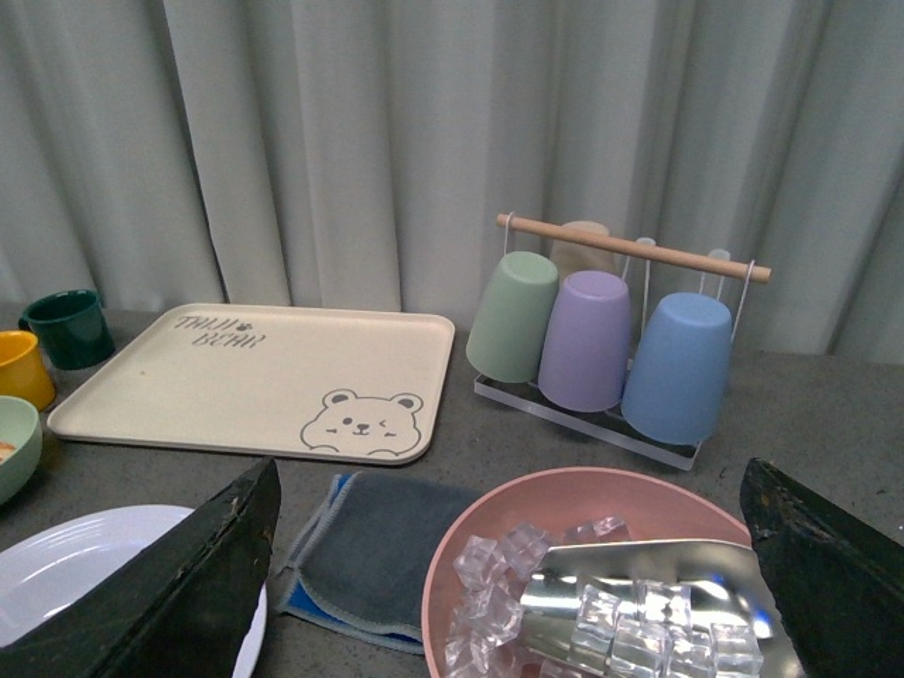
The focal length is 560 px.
how much do i slide the jaws over and up or down so they're lined up on the plate at (51,568)
Answer: left by 29.3 centimetres, then down by 26.4 centimetres
Forward distance along the approach axis, fingertips to the plate at (51,568)?
Answer: 18.6 centimetres
How long is a straight line from the fingertips to the cup rack at (608,427)?
Answer: 45.0 centimetres
